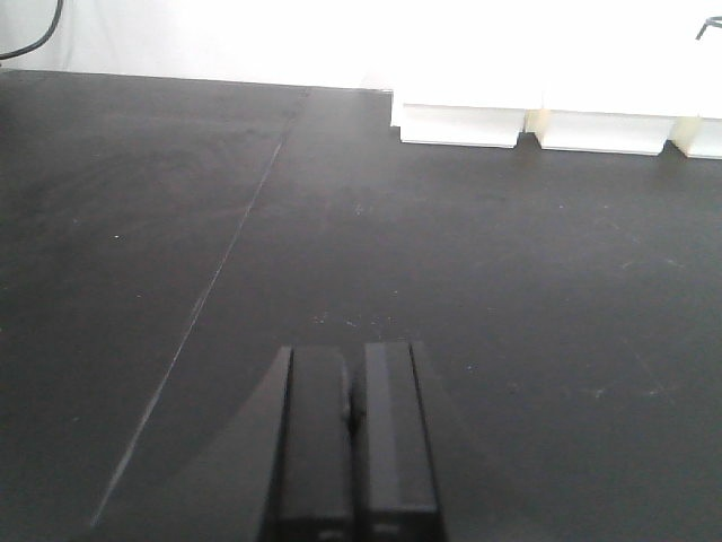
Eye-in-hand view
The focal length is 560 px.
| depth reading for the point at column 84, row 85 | 78.1 centimetres |
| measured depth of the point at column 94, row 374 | 32.3 centimetres |
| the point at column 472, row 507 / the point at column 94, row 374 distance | 30.5 centimetres |
